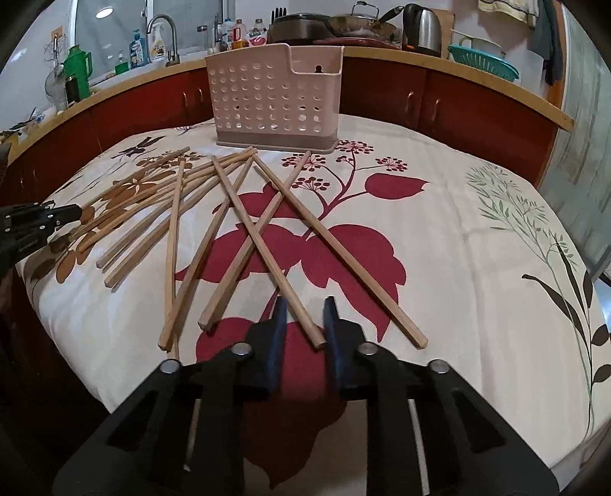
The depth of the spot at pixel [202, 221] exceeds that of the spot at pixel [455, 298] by 5.6cm.
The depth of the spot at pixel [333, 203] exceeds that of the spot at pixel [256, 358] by 12.9cm.
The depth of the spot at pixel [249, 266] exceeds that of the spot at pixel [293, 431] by 7.3cm.
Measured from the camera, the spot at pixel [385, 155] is 29.5cm away.
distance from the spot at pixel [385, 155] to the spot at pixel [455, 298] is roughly 22.9cm
